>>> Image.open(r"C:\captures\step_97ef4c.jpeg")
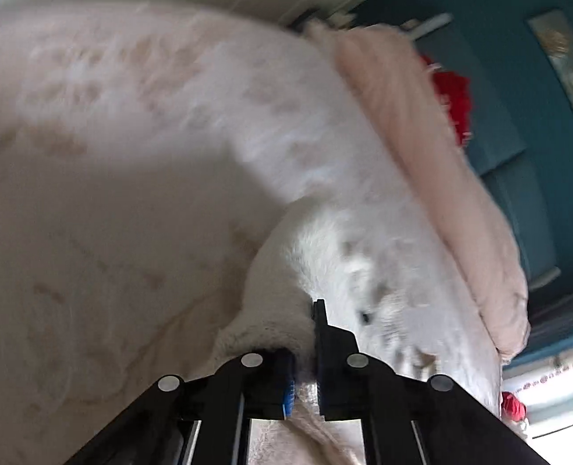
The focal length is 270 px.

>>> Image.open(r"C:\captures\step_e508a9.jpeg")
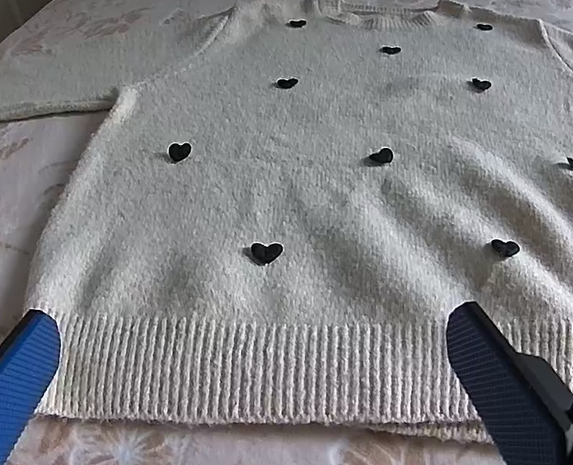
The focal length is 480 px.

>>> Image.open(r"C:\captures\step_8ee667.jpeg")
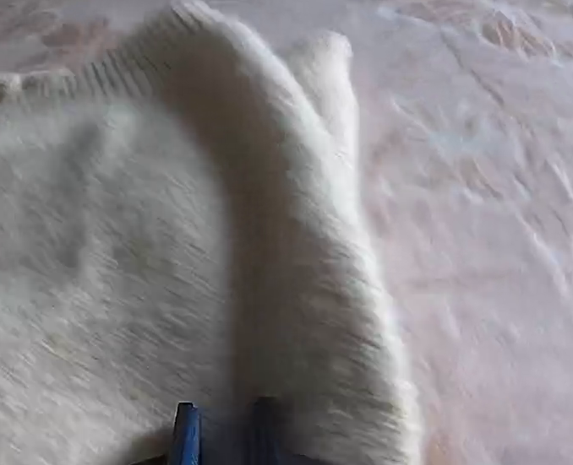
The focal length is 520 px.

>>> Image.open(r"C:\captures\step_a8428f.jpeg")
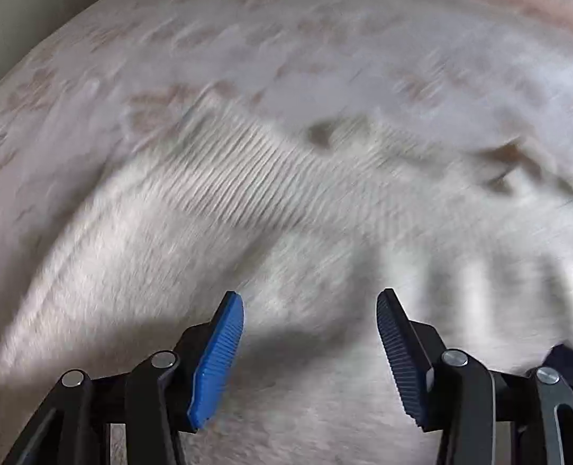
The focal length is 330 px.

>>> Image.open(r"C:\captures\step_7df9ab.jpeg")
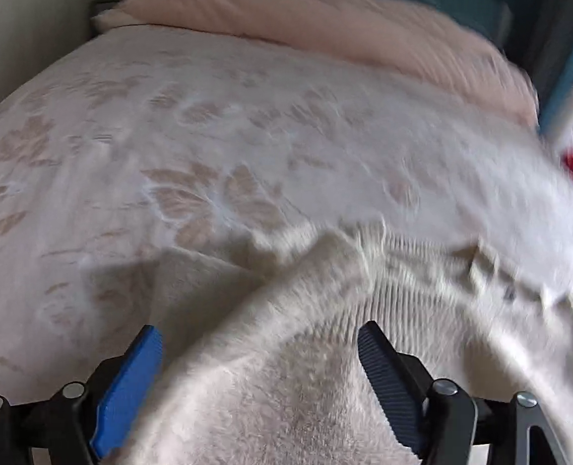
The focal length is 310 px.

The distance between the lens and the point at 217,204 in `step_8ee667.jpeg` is 0.158 m.
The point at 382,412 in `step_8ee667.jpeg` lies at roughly 0.106 m from the camera.
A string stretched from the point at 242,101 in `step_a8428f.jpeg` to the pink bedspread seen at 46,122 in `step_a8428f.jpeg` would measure 0.214 m.
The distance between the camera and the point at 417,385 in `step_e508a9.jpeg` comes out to 0.237 m.
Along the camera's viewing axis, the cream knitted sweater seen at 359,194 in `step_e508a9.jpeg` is 0.341 m out.
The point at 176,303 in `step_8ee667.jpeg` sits 0.140 m from the camera.
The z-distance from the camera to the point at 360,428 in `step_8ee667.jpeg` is 0.105 m.
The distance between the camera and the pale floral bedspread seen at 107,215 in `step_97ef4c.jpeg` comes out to 0.144 m.
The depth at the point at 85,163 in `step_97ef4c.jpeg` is 0.140 m.
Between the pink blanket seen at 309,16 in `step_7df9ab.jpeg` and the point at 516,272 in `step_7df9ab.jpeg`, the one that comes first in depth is the point at 516,272 in `step_7df9ab.jpeg`.
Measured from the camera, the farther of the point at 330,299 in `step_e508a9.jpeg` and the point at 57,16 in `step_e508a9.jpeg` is the point at 57,16 in `step_e508a9.jpeg`.
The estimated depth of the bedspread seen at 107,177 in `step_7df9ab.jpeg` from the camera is 0.267 m.
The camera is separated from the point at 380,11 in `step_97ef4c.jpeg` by 1.259 m.
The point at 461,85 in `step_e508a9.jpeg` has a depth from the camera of 0.423 m.
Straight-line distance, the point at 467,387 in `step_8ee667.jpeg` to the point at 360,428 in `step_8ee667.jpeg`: 0.041 m.
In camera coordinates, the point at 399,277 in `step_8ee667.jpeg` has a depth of 0.157 m.
